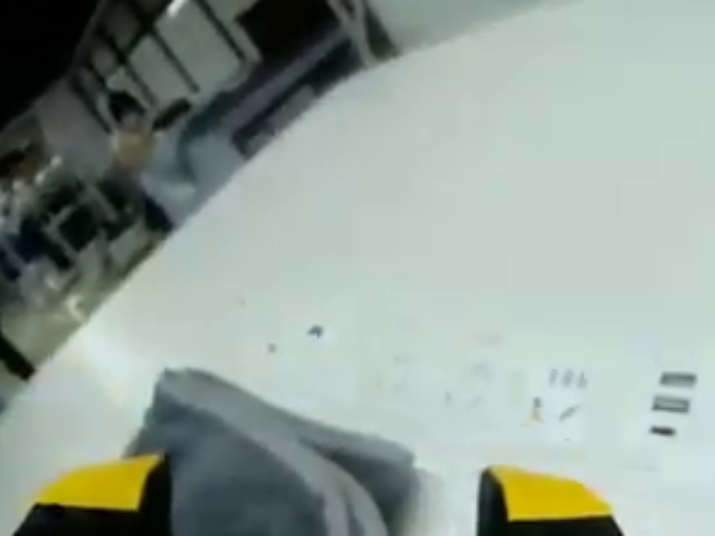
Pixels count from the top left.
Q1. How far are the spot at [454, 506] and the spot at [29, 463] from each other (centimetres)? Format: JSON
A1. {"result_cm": 41.9}

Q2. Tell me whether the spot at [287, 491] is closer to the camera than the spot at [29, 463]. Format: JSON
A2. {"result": true}

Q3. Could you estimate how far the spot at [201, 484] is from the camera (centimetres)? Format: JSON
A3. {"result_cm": 18.7}

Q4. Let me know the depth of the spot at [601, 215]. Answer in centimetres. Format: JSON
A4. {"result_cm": 23.5}

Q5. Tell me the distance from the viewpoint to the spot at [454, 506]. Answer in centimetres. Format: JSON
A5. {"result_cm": 16.3}

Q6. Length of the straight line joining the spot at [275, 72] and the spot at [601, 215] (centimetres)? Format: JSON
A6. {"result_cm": 231.0}

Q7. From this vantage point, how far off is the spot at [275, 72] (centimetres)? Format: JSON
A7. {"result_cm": 229.1}

